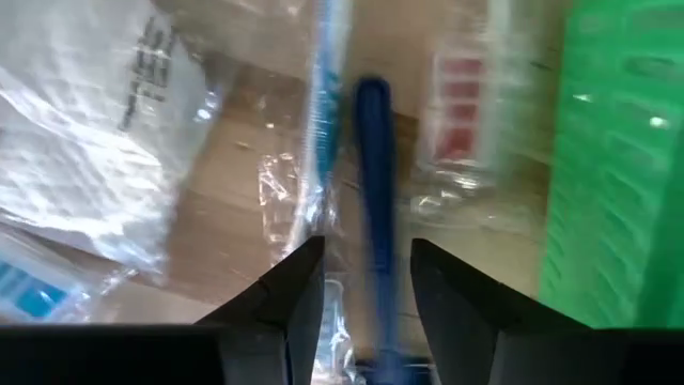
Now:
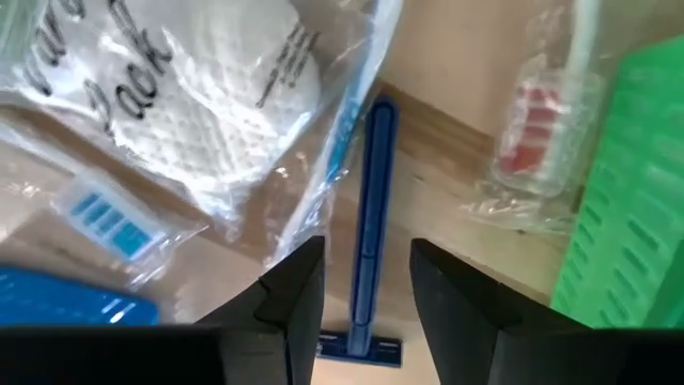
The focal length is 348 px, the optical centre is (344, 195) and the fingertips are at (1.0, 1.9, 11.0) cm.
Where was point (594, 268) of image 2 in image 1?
[571, 263]
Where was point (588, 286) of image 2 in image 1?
[568, 286]
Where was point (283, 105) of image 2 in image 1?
[156, 123]
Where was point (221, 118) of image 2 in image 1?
[88, 148]
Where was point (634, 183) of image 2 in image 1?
[597, 157]
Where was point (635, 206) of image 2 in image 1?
[601, 185]
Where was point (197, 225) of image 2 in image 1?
[116, 271]
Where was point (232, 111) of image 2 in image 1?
[97, 139]
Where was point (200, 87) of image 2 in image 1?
[51, 114]
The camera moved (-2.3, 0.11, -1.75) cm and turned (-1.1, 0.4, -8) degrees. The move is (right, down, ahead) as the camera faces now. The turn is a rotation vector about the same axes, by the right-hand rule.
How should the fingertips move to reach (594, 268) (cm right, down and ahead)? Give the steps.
In image 1: (571, 263)
Lens distortion: small
With the camera's turn undone = (571, 263) rotated by (1.1, -0.4, 8) degrees = (555, 286)
Disparity in x = 555 − 594 = -39 px
Pixels from centre = 555 − 344 = 211 px
Depth = (focal length × move right − pixels from centre × move ahead) ÷ disparity = (348 × (-2.3) − 211 × (-1.75)) ÷ (-39) = (-800.4 − (-369.25)) ÷ (-39) = -431.15 ÷ (-39) = 11.1 cm
Right of the camera = (x − centre x) × depth ÷ focal length = (594 − 344) × 11.1 ÷ 348 = 8.0 cm
Down from the camera = (y − centre y) × depth ÷ focal length = (268 − 195) × 11.1 ÷ 348 = 2.3 cm
From the fingertips = (right, down, depth) − fingertips = (8.0, 2.3, 11.1) − (1.0, 1.9, 11.0) = (7.0, 0.4, 0.1) cm
Would closing now pinch that exact spot? no
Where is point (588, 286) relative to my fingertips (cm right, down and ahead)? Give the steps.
In image 1: (568, 286)
Lens distortion: small
With the camera's turn undone = (568, 286) rotated by (1.1, -0.4, 8) degrees = (549, 308)
Disparity in x = 549 − 588 = -39 px
Pixels from centre = 549 − 344 = 205 px
Depth = (focal length × move right − pixels from centre × move ahead) ÷ disparity = (348 × (-2.3) − 205 × (-1.75)) ÷ (-39) = (-800.4 − (-358.75)) ÷ (-39) = -441.65 ÷ (-39) = 11.3 cm
Right of the camera ≈ 8.1 cm
Down from the camera ≈ 3.0 cm
From the fingertips = (right, down, depth) − fingertips = (8.1, 3.0, 11.3) − (1.0, 1.9, 11.0) = (7.1, 1.1, 0.3) cm
Would closing now pinch that exact spot? no
